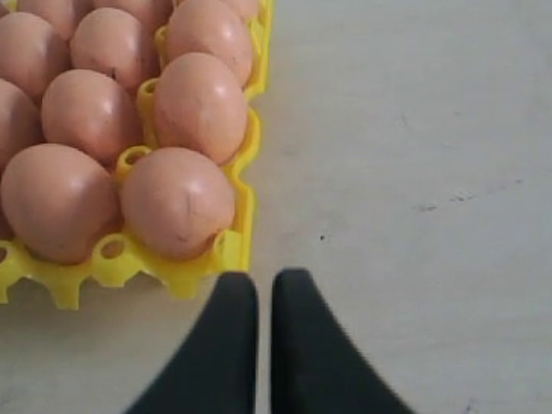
Need depth of the brown eggs at (179, 201) from the camera. Roughly is fine. Spell it out.
Twenty-eight centimetres
If you measured straight from the yellow tray at (189, 272) to the brown eggs at (179, 201) with a ruler, what would you get? Roughly is fine. Spell it out.
Three centimetres
So how far away from us is point (24, 299) in this picture? Roughly is fine. Spell it out.
Thirty-four centimetres
Is distance camera to the yellow tray at (189, 272) smaller than 20 centimetres?
No
Q: distance between point (182, 18) and point (162, 386)? Roughly is fine. Spell it out.
Twenty-nine centimetres
